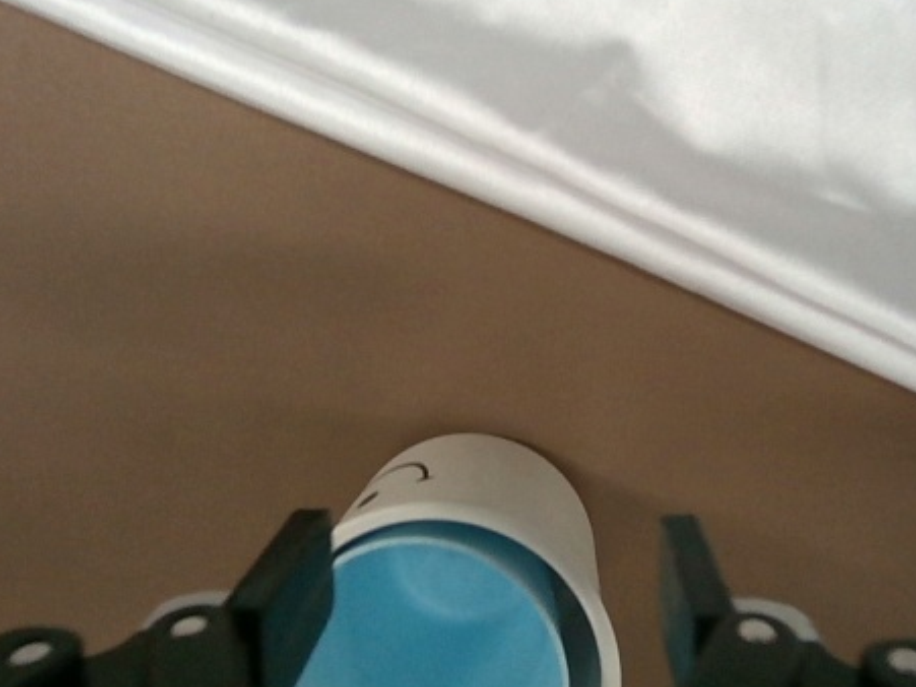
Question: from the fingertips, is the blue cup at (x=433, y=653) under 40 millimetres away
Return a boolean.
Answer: False

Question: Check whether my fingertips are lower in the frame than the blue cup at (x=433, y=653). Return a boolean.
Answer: False.

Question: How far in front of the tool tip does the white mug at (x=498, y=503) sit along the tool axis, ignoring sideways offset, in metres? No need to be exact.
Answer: 0.04 metres.

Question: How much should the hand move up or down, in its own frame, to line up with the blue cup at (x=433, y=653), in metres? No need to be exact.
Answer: Down: 0.05 metres.

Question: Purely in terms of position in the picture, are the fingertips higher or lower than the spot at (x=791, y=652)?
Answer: Higher.

